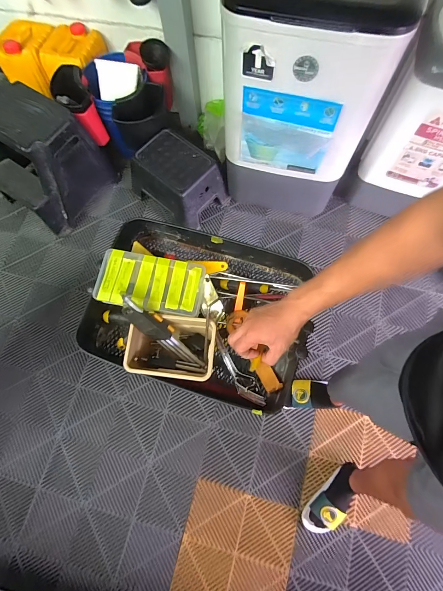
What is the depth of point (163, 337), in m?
0.562
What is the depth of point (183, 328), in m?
0.556
